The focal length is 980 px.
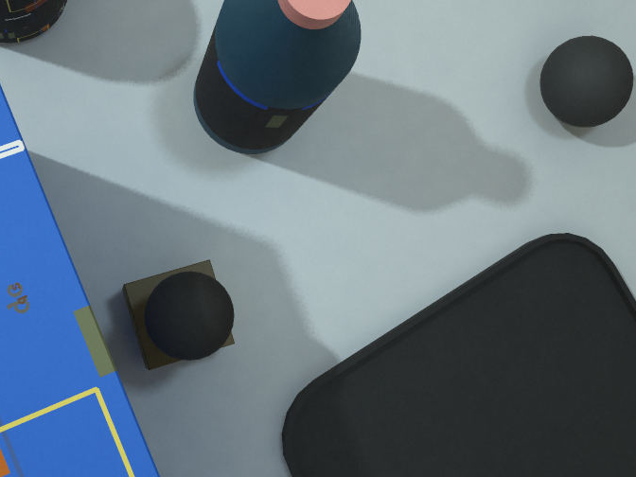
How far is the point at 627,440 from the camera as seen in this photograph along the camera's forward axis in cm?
61.7

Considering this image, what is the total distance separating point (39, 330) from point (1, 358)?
16 mm

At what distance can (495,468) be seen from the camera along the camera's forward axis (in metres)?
0.596

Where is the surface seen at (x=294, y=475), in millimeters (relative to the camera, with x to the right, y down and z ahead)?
(-13, 137, 562)

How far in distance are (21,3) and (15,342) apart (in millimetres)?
219

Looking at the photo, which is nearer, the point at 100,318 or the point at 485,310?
the point at 100,318

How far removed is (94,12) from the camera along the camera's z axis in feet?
1.890

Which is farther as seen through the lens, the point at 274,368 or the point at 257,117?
the point at 274,368

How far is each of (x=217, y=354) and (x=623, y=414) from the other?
26.1 cm

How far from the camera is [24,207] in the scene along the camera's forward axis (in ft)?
1.186

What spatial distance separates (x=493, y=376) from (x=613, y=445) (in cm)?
9.2

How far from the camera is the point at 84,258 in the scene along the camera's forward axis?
0.560 m

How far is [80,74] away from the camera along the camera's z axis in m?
0.571

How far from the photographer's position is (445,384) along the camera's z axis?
1.952 feet

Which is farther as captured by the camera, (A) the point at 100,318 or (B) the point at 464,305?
(B) the point at 464,305

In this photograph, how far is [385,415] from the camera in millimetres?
585

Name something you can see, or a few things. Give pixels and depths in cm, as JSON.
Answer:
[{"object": "ball", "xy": [586, 81], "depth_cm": 58.1}]

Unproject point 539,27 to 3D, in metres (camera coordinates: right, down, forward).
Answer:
(0.145, -0.138, 0.637)
